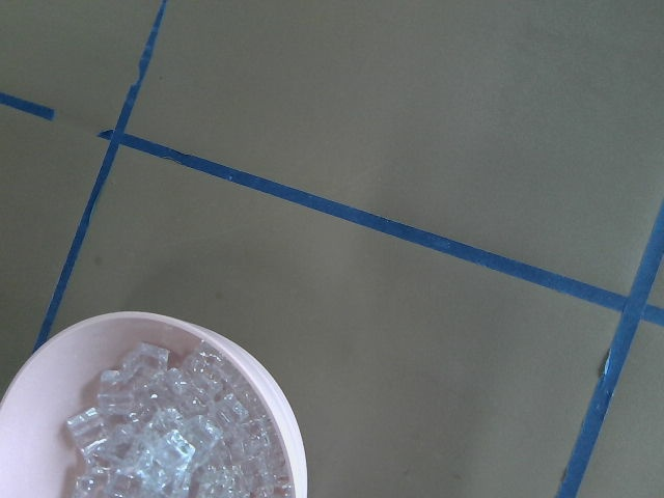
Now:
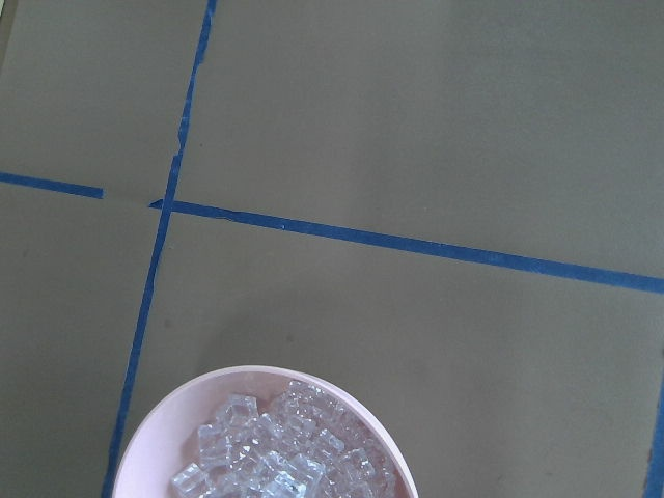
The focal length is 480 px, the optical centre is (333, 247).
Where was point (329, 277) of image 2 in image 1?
[269, 238]
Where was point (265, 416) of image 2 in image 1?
[173, 371]
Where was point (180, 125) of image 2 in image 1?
[142, 53]
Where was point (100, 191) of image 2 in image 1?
[51, 112]
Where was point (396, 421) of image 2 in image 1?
[312, 398]
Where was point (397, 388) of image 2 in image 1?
[319, 364]
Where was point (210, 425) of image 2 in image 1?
[116, 371]
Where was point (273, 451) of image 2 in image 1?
[173, 408]
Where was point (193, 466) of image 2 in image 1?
[92, 410]
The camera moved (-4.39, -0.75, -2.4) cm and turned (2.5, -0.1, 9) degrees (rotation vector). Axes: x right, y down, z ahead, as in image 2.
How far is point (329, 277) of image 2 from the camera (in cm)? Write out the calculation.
Match in image 1: (269, 238)
Lens distortion: small
Corrected for the turn = (269, 238) rotated by (-2.5, 0.1, -9) degrees = (271, 269)
Parallax in x = 271 - 329 = -58 px
Pixels from centre = 271 - 333 = -62 px
Depth = (focal length × move right - pixels from centre × move ahead) / parallax = (480 × (-4.39) - (-62) × (-2.4)) / (-58) = (-2107.2 - 148.8) / (-58) = -2256 / (-58) = 38.9 cm
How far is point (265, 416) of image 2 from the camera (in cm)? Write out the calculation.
Match in image 1: (173, 371)
Lens distortion: small
Corrected for the turn = (173, 371) rotated by (-2.5, 0.1, -9) degrees = (195, 417)
Parallax in x = 195 - 265 = -70 px
Pixels from centre = 195 - 333 = -138 px
Depth = (focal length × move right - pixels from centre × move ahead) / parallax = (480 × (-4.39) - (-138) × (-2.4)) / (-70) = (-2107.2 - 331.2) / (-70) = -2438.4 / (-70) = 34.8 cm
